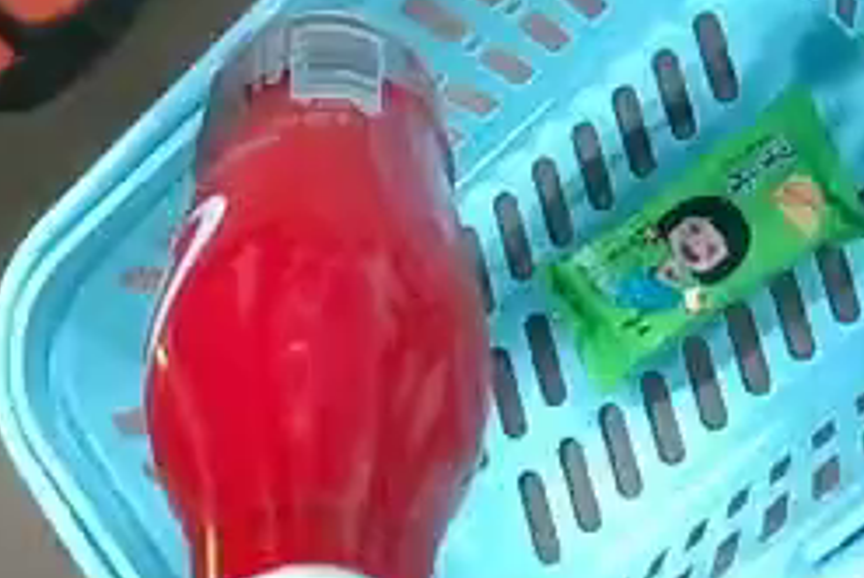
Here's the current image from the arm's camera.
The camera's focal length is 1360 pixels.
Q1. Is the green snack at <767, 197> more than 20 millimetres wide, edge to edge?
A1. Yes

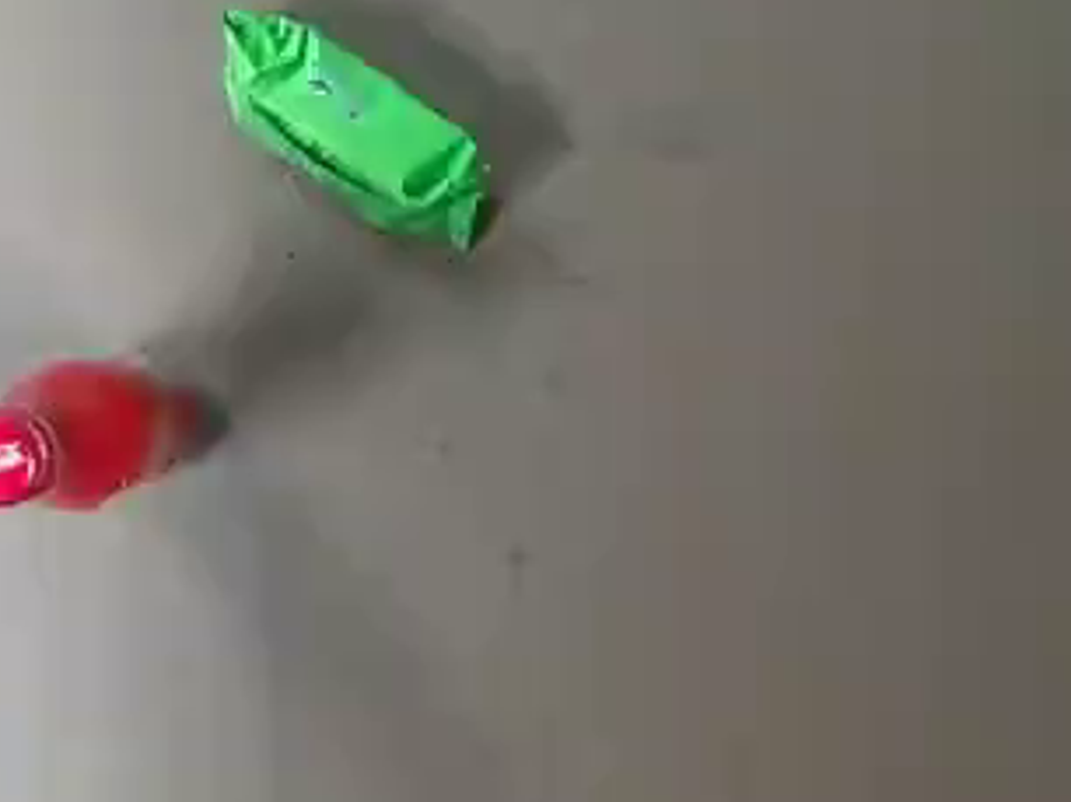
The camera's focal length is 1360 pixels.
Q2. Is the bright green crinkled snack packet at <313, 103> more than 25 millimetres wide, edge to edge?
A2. Yes

